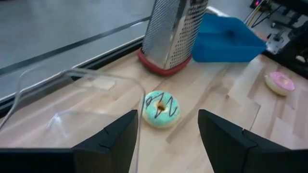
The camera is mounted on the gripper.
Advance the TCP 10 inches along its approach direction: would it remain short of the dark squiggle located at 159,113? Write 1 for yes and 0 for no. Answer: 0
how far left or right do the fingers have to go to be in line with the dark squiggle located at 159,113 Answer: 0.1 inches left.
